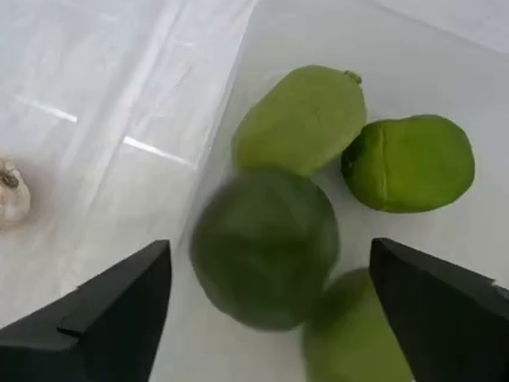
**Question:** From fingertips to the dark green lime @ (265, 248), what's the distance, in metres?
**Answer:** about 0.010 metres

